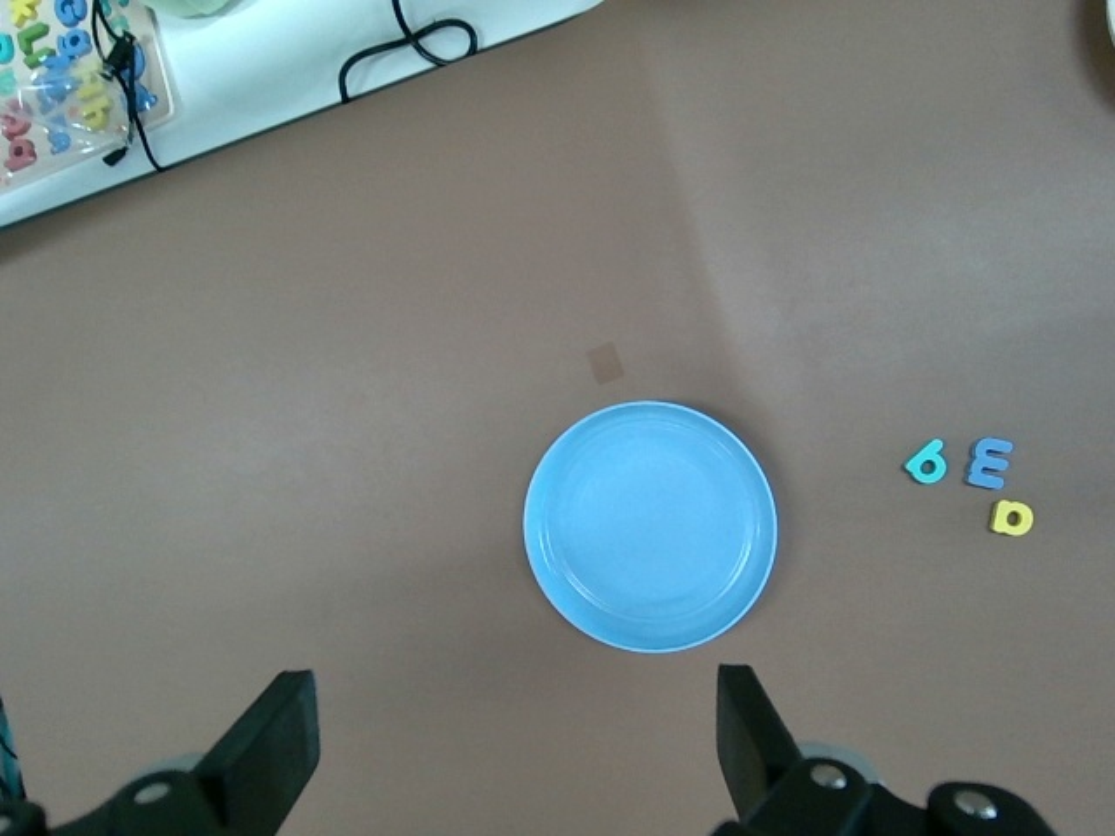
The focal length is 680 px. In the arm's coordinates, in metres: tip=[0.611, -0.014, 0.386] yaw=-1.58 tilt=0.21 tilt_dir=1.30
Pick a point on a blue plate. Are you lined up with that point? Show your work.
Blue plate: at (650, 526)
Spot straight below the gripper: (651, 485)
Offset right in the picture ≈ -0.001 m
Offset up in the picture ≈ -0.033 m
Picture right, in the arm's axes = (cos(yaw), sin(yaw)) = (cos(-1.58), sin(-1.58)) = (-0.009, -1.000)
Picture up, in the arm's axes = (-sin(yaw), cos(yaw)) = (1.000, -0.009)
Move = offset right × picture right + offset up × picture up = -0.001 × (-0.009, -1.000) + (-0.033) × (1.000, -0.009) = (-0.033, 0.001) m
New position = tip + move = (0.611, -0.014) + (-0.033, 0.001) = (0.578, -0.013) m
Distance to move = √((-0.033)² + 0.001²) = 0.033 m
Lined up (within 0.02 m)? 0.033 ≥ 0.02, so no
